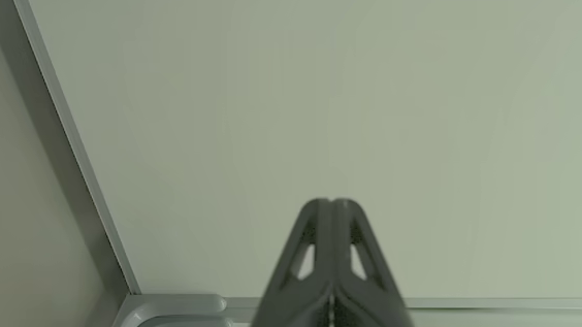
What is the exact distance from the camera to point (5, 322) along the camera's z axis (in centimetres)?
70.4

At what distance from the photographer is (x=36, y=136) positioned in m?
0.789

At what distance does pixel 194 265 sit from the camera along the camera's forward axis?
872mm

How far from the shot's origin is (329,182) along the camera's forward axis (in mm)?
756

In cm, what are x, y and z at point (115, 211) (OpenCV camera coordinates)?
(-28.4, 7.8, 82.7)

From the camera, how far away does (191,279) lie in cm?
89.2

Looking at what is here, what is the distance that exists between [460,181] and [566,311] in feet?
1.114

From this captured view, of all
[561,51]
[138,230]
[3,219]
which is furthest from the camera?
[138,230]

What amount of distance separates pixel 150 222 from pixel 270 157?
242mm

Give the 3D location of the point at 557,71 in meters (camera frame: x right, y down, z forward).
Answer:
(0.337, -0.117, 0.624)

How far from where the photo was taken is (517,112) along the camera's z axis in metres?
0.661

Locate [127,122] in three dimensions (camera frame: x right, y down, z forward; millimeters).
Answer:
(-233, -59, 737)

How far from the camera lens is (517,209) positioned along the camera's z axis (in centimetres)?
74.4

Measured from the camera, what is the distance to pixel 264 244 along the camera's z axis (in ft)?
2.736

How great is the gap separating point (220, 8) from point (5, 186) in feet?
1.283

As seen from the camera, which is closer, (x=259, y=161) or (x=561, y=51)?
(x=561, y=51)

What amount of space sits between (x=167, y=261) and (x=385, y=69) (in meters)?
0.493

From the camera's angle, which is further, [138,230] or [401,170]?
[138,230]

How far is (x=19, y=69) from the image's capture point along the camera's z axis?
755 mm

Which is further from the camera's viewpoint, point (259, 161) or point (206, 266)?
point (206, 266)

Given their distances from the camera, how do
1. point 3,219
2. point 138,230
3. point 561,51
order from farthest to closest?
1. point 138,230
2. point 3,219
3. point 561,51

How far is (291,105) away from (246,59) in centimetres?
8.7

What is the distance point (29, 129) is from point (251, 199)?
0.348 meters
